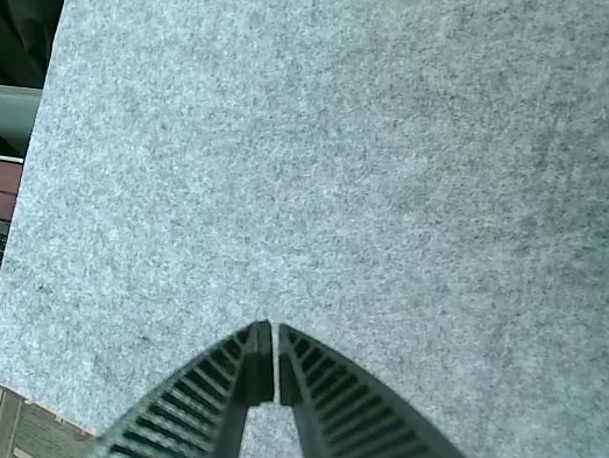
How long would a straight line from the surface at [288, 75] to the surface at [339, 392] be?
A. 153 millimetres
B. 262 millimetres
B.
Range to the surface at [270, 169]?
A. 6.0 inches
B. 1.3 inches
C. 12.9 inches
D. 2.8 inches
C.
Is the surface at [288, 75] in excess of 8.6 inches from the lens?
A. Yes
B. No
A.
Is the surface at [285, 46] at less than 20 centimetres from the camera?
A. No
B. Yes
A.
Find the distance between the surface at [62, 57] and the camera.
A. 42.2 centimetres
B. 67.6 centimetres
A.
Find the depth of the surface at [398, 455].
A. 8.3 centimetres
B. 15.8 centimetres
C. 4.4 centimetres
A.
